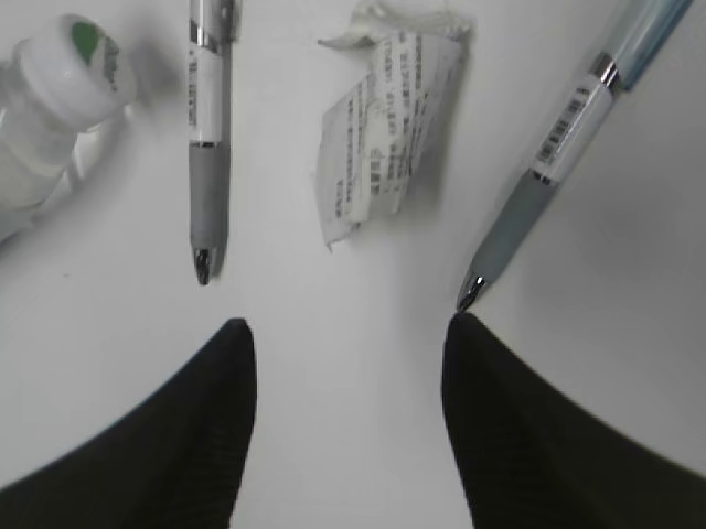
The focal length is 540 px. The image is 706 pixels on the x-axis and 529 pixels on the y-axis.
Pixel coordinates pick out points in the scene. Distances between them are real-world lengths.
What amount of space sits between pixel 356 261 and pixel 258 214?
4.1 cm

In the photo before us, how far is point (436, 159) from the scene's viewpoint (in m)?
0.188

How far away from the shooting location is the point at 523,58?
175 mm

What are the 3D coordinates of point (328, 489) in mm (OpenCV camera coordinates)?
(-11, 105, 232)

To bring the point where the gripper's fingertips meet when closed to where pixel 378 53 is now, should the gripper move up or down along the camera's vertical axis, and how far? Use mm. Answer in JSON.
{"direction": "up", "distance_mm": 79}

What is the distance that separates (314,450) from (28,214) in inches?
5.69

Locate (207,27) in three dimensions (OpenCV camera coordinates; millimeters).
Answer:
(-49, -72, 181)

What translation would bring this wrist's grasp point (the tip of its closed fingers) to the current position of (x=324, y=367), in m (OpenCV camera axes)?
(-0.011, 0.024, 0.095)

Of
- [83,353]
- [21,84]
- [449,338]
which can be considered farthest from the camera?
[83,353]

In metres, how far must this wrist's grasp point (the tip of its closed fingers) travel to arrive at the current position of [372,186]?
0.050

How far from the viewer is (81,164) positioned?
211 mm

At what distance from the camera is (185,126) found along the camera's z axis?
200 mm

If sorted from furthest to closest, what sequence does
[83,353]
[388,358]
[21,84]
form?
[83,353] > [388,358] > [21,84]

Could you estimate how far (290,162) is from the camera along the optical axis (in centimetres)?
19.7

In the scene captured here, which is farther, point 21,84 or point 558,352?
point 558,352

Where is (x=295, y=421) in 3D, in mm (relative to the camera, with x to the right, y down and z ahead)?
(-25, 74, 225)

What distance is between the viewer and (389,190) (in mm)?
151

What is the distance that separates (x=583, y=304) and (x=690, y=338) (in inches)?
1.47

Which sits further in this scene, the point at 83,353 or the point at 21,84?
the point at 83,353

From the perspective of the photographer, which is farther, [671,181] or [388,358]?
[388,358]

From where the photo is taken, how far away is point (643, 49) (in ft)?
0.534

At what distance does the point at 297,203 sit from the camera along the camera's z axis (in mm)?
200

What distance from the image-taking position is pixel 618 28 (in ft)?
0.538

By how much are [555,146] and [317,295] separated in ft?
0.329

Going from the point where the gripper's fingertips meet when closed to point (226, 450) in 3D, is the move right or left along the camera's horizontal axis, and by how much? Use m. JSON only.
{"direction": "left", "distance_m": 0.022}

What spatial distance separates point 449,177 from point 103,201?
13.4 cm

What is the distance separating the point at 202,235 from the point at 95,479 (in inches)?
5.57
